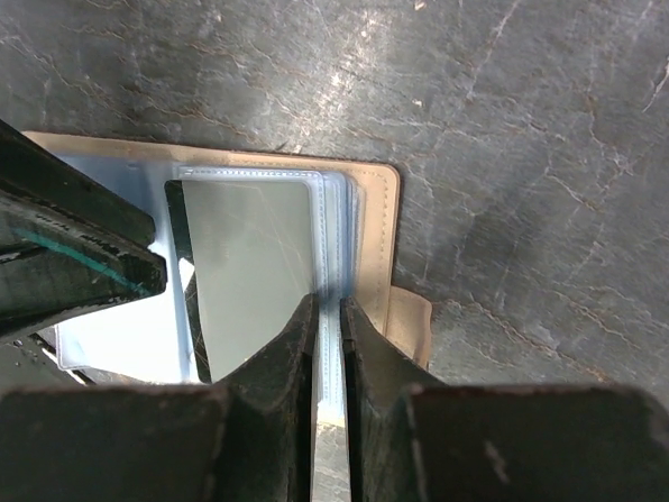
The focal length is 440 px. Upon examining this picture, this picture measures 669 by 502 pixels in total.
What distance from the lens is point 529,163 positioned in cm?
12.6

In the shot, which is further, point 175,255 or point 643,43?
point 175,255

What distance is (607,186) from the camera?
4.78 inches

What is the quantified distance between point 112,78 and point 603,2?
0.157 m

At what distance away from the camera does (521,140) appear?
12.5 centimetres

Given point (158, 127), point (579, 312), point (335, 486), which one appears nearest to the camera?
point (579, 312)

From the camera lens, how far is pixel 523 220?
131 mm

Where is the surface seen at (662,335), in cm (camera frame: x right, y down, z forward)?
(9.8, 2.5, 12.9)

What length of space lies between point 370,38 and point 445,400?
120 millimetres

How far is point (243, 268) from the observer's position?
16.0 cm

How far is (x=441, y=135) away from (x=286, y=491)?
10.5 cm

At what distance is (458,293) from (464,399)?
116mm

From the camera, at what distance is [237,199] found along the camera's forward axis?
0.503 ft

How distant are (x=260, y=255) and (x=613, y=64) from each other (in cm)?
11.8

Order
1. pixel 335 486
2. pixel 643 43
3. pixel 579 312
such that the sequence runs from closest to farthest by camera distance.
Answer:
pixel 643 43, pixel 579 312, pixel 335 486

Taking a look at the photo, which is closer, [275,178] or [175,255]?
[275,178]

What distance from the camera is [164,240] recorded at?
168 millimetres

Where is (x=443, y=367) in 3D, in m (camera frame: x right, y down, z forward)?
(0.039, 0.041, 0.155)

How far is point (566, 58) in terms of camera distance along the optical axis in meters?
0.115

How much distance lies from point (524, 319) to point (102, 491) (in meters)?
0.135

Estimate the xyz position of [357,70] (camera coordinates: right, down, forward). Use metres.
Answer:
(0.007, -0.054, 0.132)

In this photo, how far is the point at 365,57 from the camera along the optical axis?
131mm
